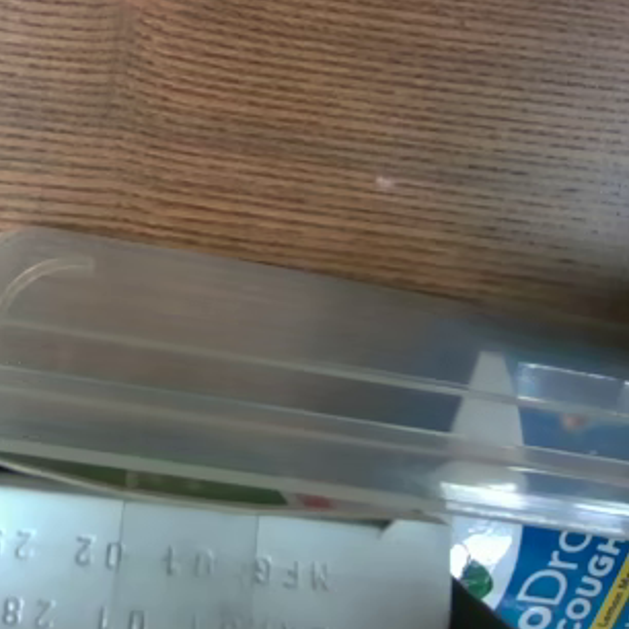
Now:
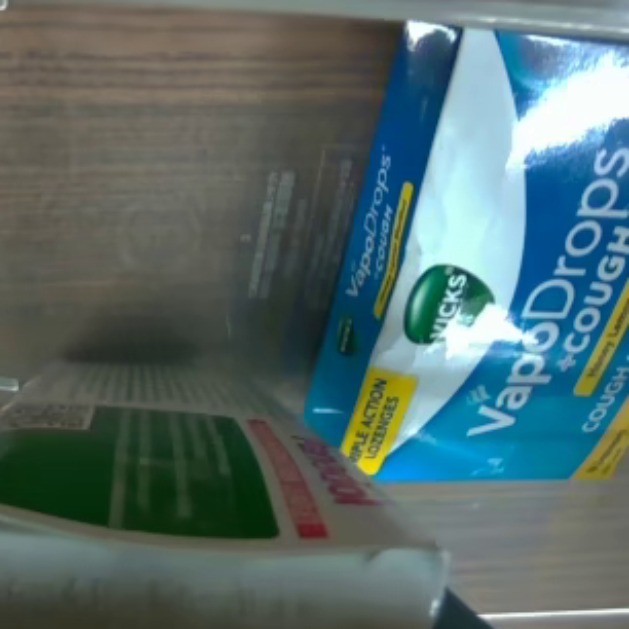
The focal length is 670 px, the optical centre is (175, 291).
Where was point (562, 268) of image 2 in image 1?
[555, 560]
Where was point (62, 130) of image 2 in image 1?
[121, 368]
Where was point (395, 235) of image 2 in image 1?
hidden
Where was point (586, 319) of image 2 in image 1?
[578, 608]
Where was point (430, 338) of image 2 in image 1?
hidden
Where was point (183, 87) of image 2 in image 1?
[232, 346]
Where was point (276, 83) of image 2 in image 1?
[312, 352]
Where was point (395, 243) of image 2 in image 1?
hidden
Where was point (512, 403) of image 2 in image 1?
out of view
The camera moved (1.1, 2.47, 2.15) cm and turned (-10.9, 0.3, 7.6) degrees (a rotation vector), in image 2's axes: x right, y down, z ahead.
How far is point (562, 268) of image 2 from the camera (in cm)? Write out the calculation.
Match in image 1: (555, 560)
Lens distortion: small
With the camera's turn undone = (555, 560) rotated by (10.9, -0.3, -7.6) degrees = (555, 372)
Parallax in y = 372 - 268 = 104 px
Pixels from centre = 372 - 291 = 81 px
Depth = (focal length · move down - pixels from centre · move ahead) / parallax = (670 · 2.47 - 81 · 2.15) / 104 = (1654.9 - 174.15) / 104 = 1480.75 / 104 = 14.2 cm
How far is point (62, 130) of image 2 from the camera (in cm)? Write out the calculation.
Match in image 1: (121, 368)
Lens distortion: small
With the camera's turn undone = (121, 368) rotated by (10.9, -0.3, -7.6) degrees = (120, 247)
Parallax in y = 247 - 130 = 117 px
Pixels from centre = 247 - 291 = -44 px
Depth = (focal length · move down - pixels from centre · move ahead) / parallax = (670 · 2.47 - (-44) · 2.15) / 117 = (1654.9 - (-94.6)) / 117 = 1749.5 / 117 = 15.0 cm
